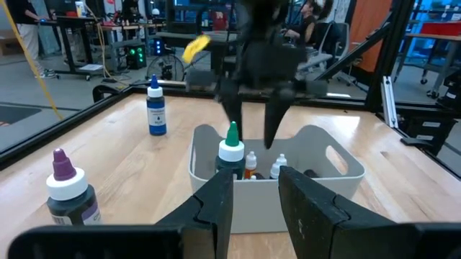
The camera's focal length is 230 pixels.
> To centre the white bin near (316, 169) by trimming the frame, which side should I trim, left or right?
Left
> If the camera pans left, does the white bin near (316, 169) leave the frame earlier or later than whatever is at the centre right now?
Earlier
